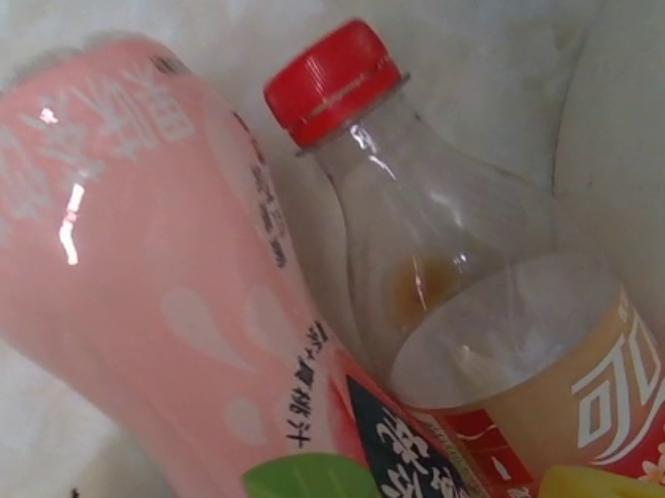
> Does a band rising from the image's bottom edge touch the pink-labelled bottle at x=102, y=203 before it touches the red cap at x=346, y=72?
Yes
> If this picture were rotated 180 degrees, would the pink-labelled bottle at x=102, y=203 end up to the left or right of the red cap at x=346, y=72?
Right
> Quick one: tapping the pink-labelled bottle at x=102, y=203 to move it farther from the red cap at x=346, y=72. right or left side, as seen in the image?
Right
